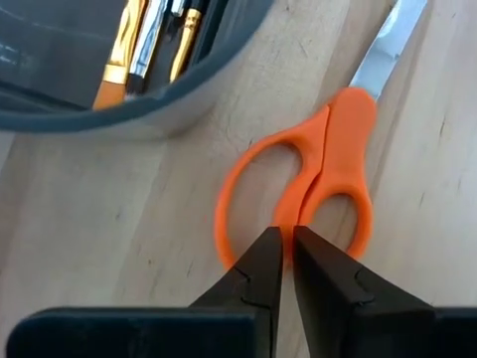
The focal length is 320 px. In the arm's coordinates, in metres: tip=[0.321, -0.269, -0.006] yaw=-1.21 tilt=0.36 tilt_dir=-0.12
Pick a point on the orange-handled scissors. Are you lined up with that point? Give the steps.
Orange-handled scissors: pixel (340, 125)
Where the gripper would land: (282, 234)
Error right in the image ≈ 0.020 m
Error up in the image ≈ 0.038 m
Image right, in the arm's axes = (cos(yaw), sin(yaw)) = (cos(-1.21), sin(-1.21)) = (0.353, -0.936)
Image up, in the arm's axes = (-sin(yaw), cos(yaw)) = (0.936, 0.353)
Move = error right × image right + error up × image up = 0.020 × (0.353, -0.936) + 0.038 × (0.936, 0.353) = (0.043, -0.005) m
Target = tip + move = (0.321, -0.269) + (0.043, -0.005) = (0.364, -0.274) m
Distance to move = √(0.043² + (-0.005)²) = 0.043 m
Lined up (within 0.02 m)? 0.043 ≥ 0.02, so no
